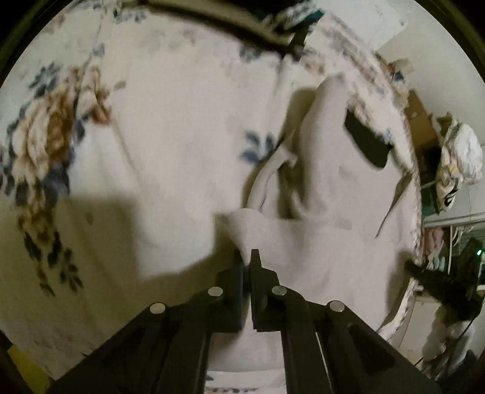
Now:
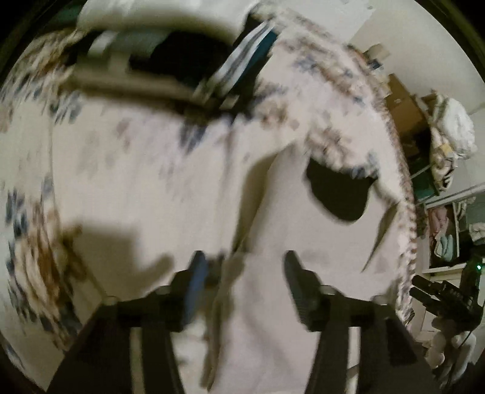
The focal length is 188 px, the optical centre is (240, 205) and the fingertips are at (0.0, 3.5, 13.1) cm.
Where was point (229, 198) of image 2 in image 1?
[280, 99]
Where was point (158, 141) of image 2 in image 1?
[221, 47]
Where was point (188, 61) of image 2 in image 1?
out of view
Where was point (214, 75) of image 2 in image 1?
[281, 12]
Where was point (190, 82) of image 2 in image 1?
[259, 14]
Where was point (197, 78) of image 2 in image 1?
[266, 12]
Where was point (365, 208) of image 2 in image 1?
[385, 165]
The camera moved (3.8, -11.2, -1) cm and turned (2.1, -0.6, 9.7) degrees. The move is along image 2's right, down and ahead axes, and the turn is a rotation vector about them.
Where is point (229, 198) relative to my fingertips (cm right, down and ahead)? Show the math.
Same point in image 1: (280, 99)
Lens distortion: too large to triangulate
Depth: about 20.2 cm
Right of the camera = (x - centre x) * depth / focal length = (229 - 240) * 20.2 / 188 = -1.2 cm
Down from the camera = (y - centre y) * depth / focal length = (198 - 205) * 20.2 / 188 = -0.8 cm
Offset = (right, down, depth) - fingertips = (-1.2, -0.8, 20.2) - (0.0, 3.5, 13.1) = (-1.2, -4.3, 7.1) cm
Between the fingers? no
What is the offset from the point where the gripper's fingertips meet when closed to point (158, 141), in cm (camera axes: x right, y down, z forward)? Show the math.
Same point in image 1: (221, 47)
Lens distortion: too large to triangulate
Depth: about 18.4 cm
Right of the camera: about -9.1 cm
Down from the camera: about -7.0 cm
Offset = (right, down, depth) - fingertips = (-9.1, -7.0, 18.4) - (0.0, 3.5, 13.1) = (-9.1, -10.5, 5.3) cm
Between the fingers? no
